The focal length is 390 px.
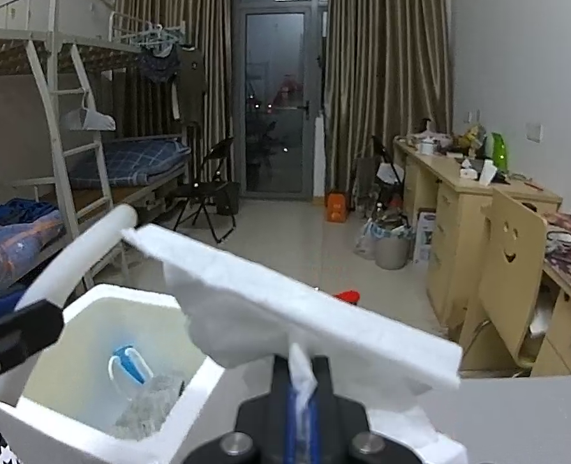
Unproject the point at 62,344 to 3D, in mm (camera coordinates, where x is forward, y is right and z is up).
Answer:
(287, -192, -92)

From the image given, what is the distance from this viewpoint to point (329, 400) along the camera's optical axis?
0.089 metres

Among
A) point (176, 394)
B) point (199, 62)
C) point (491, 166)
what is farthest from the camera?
point (199, 62)

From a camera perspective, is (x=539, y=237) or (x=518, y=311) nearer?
(x=539, y=237)

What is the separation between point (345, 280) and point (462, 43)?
2.364 metres

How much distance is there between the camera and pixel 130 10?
3.368 meters

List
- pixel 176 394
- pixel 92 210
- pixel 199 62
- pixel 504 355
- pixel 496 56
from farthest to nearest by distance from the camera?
pixel 199 62
pixel 496 56
pixel 92 210
pixel 504 355
pixel 176 394

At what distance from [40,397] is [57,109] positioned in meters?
1.732

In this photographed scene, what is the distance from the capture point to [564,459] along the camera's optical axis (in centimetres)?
29.6

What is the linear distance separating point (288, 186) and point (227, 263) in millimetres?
3910

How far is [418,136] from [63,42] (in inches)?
97.98

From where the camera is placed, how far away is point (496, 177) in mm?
1724

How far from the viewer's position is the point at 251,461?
0.070 m

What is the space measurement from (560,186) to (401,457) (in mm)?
2001

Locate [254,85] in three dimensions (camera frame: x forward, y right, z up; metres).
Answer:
(3.704, -0.310, 1.464)

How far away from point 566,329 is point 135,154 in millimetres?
3312

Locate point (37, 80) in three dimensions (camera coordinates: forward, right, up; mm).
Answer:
(1416, -1115, 707)

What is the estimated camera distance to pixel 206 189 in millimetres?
3028

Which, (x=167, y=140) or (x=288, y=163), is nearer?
(x=167, y=140)

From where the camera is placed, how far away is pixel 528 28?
1737mm

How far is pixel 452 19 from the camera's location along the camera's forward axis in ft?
10.089

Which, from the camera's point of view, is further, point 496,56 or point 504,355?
point 496,56

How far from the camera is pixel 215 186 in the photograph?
309.8 cm
